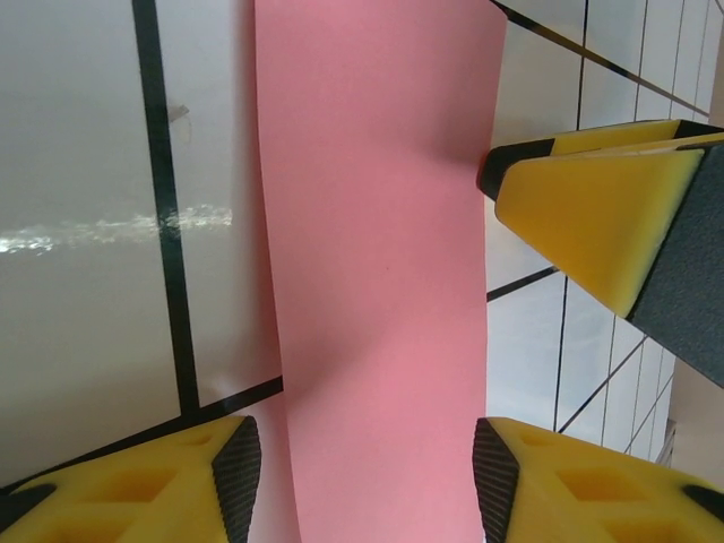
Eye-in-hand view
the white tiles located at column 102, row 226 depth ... 2.8 inches
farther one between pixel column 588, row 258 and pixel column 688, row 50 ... Pixel column 688, row 50
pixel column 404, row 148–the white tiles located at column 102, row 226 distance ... 3.1 inches
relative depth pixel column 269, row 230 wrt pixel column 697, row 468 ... -20.6 inches
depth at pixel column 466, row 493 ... 7.0 inches
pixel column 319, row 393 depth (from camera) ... 4.4 inches
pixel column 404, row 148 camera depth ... 4.8 inches
